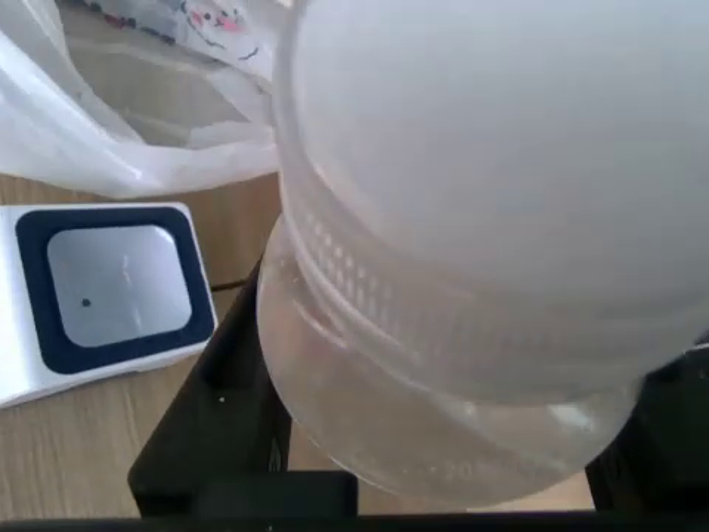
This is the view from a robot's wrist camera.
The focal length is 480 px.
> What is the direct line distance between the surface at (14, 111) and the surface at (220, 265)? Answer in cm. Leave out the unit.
17.0
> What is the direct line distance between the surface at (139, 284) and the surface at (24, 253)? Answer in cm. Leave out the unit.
5.6
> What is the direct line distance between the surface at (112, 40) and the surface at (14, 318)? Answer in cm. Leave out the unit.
25.4
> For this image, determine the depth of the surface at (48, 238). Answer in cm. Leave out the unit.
24.9
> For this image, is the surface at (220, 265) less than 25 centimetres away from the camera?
No.
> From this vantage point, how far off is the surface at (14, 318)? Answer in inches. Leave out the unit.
9.1
